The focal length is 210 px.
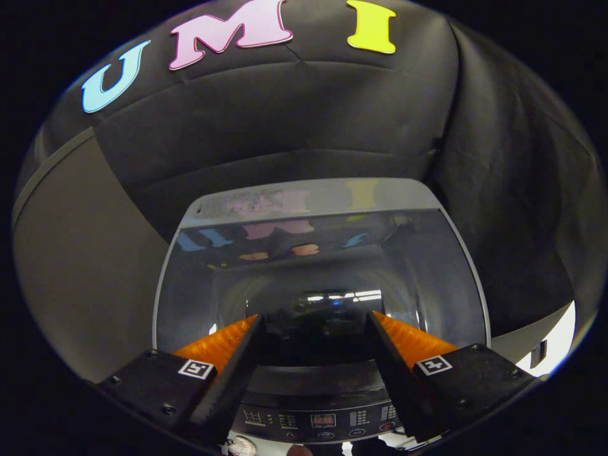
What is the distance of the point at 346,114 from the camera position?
1.770 ft

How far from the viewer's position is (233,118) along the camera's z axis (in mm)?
504

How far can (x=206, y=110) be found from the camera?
18.10 inches

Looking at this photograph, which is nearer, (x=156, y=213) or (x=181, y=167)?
(x=181, y=167)

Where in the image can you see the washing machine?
(317, 392)

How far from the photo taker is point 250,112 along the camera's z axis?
0.50 metres

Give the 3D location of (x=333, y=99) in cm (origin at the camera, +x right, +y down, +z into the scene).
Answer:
(8.0, -43.6, 49.6)

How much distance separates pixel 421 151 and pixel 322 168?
401 millimetres

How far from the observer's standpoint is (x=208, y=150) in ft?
1.86

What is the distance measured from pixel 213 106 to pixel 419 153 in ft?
2.42

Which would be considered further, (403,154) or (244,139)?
(403,154)

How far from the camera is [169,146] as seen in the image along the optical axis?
51.7cm

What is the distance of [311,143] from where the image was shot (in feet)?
2.00

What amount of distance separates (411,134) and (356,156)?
235 mm

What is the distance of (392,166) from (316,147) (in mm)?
307

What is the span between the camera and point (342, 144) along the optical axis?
62.3cm

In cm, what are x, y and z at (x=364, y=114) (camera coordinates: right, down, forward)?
(18.3, -41.1, 54.1)
